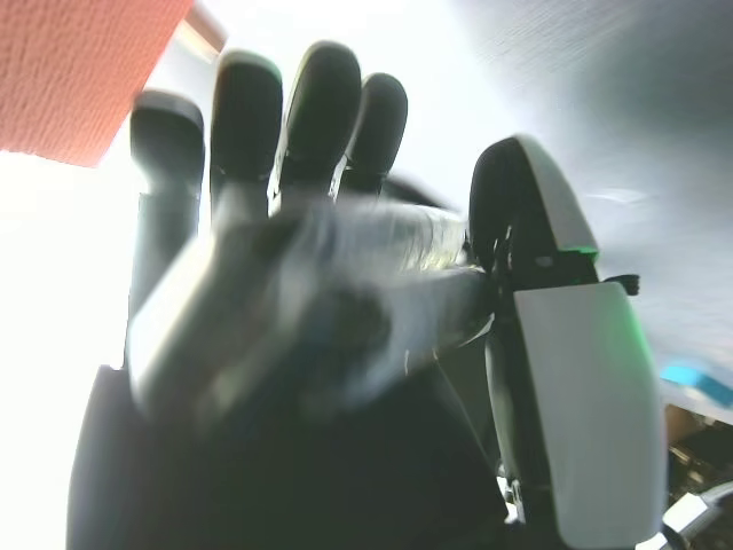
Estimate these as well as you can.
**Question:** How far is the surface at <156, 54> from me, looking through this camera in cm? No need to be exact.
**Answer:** Around 14 cm.

